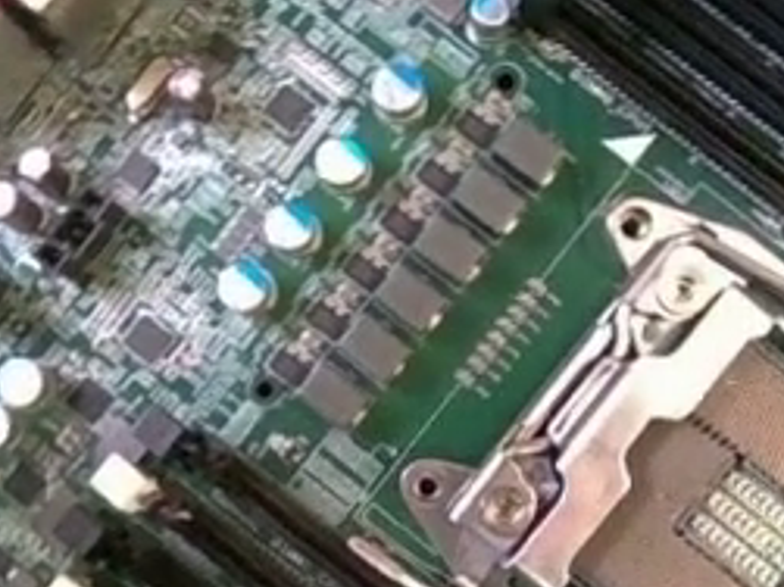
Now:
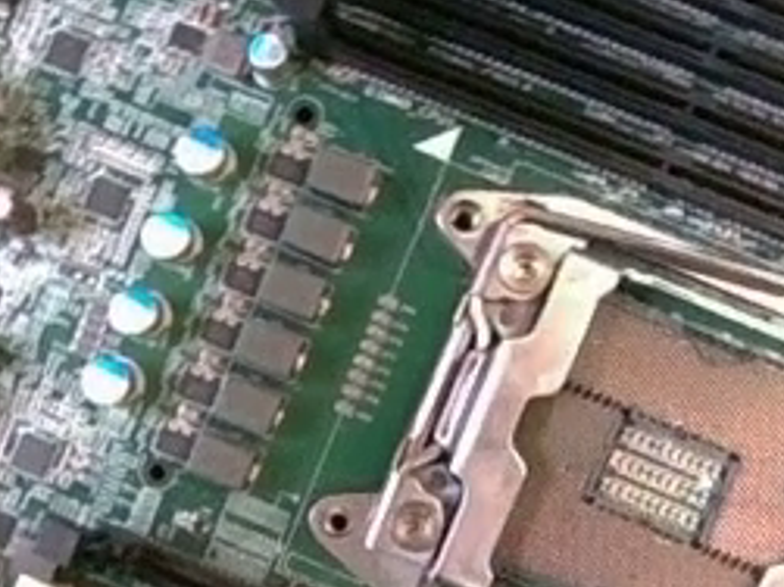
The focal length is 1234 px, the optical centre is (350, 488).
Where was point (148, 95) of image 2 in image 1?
[356, 18]
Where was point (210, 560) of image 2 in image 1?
[293, 489]
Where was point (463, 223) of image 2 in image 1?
[630, 229]
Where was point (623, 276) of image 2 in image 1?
[774, 324]
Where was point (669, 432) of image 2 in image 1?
[775, 488]
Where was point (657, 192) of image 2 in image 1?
out of view
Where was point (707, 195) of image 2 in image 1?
out of view
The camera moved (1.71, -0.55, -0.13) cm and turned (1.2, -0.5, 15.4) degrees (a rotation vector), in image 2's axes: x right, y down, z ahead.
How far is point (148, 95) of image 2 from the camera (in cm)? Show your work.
In image 1: (356, 18)
Lens distortion: small
Without the rotation = (356, 18) rotated by (-1.2, 0.5, -15.4) degrees = (246, 61)
Disparity in x = 246 - 148 = 98 px
Pixels from centre = 246 - 350 = -104 px
Depth = (focal length * move right - pixels from centre * move ahead) / disparity = (1234 * 1.71 - (-104) * (-0.13)) / 98 = (2110.14 - 13.52) / 98 = 2096.62 / 98 = 21.4 cm
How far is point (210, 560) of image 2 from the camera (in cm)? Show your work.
In image 1: (293, 489)
Lens distortion: small
Without the rotation = (293, 489) rotated by (-1.2, 0.5, -15.4) degrees = (309, 528)
Disparity in x = 309 - 210 = 99 px
Pixels from centre = 309 - 350 = -41 px
Depth = (focal length * move right - pixels from centre * move ahead) / disparity = (1234 * 1.71 - (-41) * (-0.13)) / 99 = (2110.14 - 5.33) / 99 = 2104.81 / 99 = 21.3 cm
